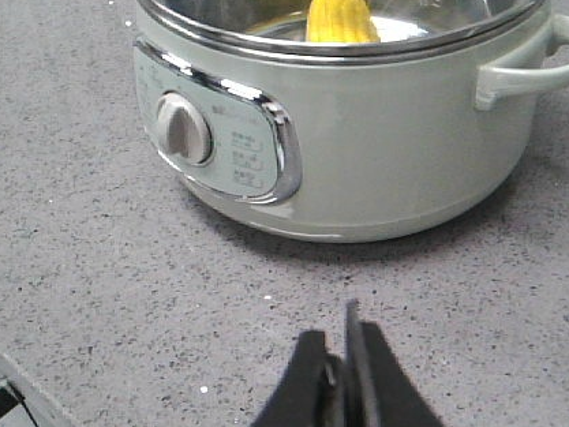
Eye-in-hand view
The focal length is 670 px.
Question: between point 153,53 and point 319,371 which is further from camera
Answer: point 153,53

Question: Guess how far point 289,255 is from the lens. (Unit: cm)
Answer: approximately 40.4 cm

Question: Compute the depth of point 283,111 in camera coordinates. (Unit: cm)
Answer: approximately 31.8 cm

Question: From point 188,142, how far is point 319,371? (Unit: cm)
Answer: approximately 26.6 cm

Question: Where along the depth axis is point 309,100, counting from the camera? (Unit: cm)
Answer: approximately 31.1 cm

